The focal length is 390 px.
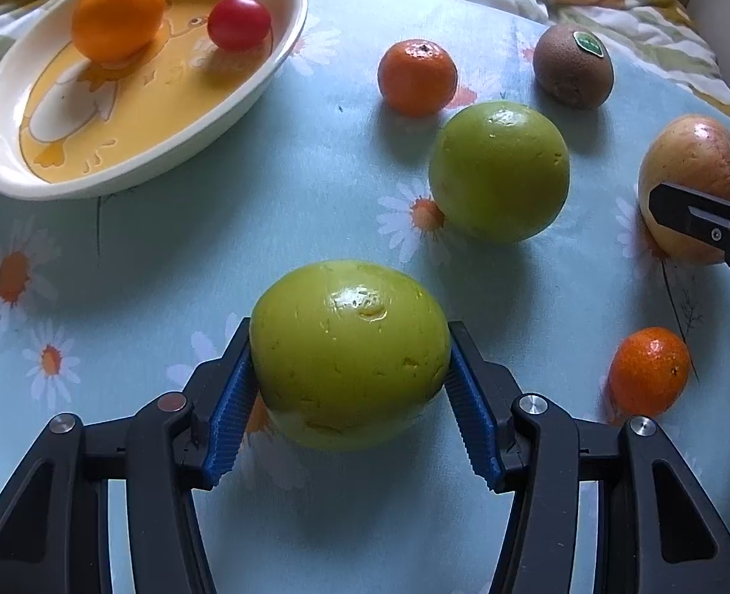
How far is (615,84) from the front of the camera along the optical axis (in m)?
0.20

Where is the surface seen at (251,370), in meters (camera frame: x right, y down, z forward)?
(-0.030, 0.020, 0.102)

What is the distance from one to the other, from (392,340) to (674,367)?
0.12 m

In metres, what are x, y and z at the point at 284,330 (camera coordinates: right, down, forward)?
(-0.018, 0.008, 0.089)

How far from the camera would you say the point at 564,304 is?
150mm

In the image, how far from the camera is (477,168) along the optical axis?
118 mm

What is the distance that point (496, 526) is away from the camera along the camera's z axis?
0.12m

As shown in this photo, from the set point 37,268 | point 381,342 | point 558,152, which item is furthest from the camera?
point 37,268

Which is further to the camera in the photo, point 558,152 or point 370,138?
point 370,138

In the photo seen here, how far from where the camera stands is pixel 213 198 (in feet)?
0.50

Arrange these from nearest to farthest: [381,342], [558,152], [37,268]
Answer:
[381,342] → [558,152] → [37,268]

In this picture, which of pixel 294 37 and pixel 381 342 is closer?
pixel 381 342

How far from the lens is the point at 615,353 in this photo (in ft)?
0.47

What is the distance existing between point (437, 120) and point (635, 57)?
2.105 ft

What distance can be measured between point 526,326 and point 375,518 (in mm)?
91

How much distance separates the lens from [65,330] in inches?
5.15

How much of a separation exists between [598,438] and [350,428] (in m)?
0.06

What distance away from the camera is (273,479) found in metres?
0.12

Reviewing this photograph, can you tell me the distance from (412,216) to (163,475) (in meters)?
0.13

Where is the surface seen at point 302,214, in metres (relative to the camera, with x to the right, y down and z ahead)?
(-0.025, -0.033, 0.153)

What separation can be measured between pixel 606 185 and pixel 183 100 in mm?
219

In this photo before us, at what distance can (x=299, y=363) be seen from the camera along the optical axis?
8.7 cm

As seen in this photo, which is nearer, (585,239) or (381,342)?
(381,342)
